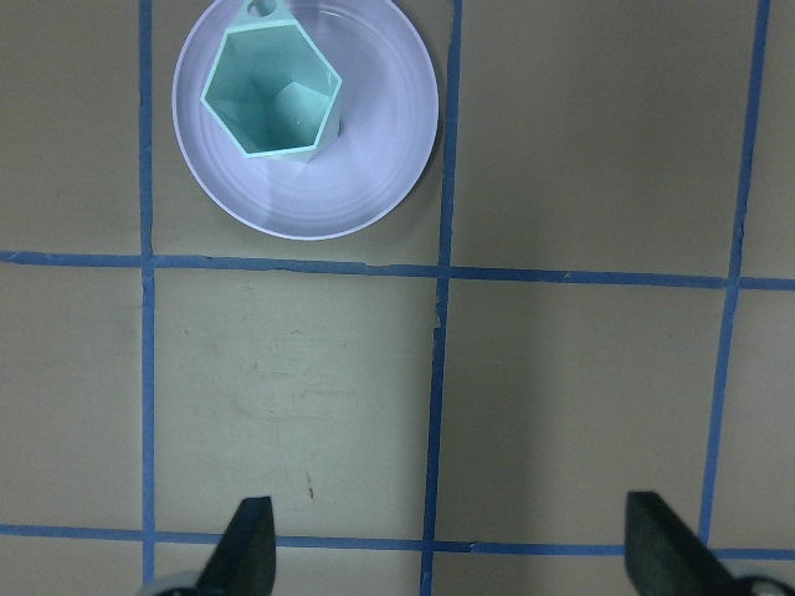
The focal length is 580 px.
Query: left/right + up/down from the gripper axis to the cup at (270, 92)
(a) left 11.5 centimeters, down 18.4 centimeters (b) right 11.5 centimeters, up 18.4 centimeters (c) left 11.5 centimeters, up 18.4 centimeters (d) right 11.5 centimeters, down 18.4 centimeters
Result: (c) left 11.5 centimeters, up 18.4 centimeters
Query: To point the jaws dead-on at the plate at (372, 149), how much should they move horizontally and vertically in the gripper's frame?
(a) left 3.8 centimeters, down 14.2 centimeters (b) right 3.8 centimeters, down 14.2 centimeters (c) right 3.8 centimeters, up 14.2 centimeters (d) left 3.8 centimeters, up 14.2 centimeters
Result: (d) left 3.8 centimeters, up 14.2 centimeters
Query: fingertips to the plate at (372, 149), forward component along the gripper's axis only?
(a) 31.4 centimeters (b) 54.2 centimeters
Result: (a) 31.4 centimeters
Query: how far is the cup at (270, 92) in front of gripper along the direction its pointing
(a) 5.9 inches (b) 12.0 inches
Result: (b) 12.0 inches
